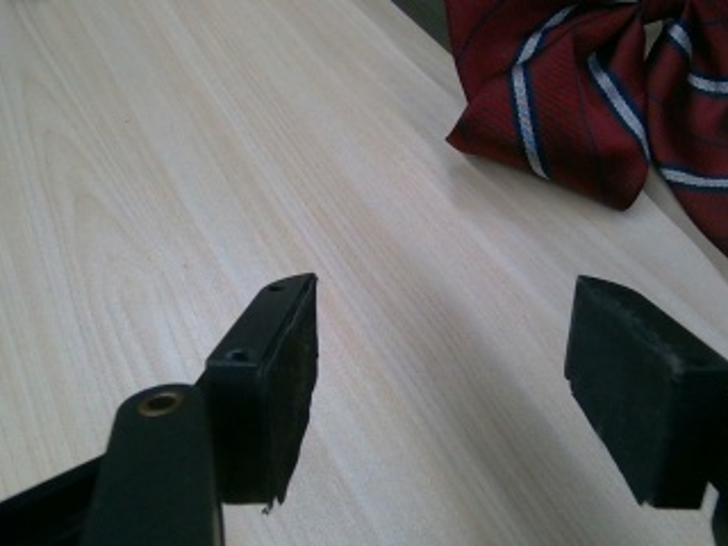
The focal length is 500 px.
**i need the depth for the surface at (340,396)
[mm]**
Approximately 164 millimetres.

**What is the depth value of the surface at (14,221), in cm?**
Around 22 centimetres.

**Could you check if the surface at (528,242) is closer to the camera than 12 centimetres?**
Nope.

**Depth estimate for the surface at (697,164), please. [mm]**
The depth is 154 millimetres.

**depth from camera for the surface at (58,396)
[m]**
It's 0.19 metres away.

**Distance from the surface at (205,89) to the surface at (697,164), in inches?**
approx 8 inches

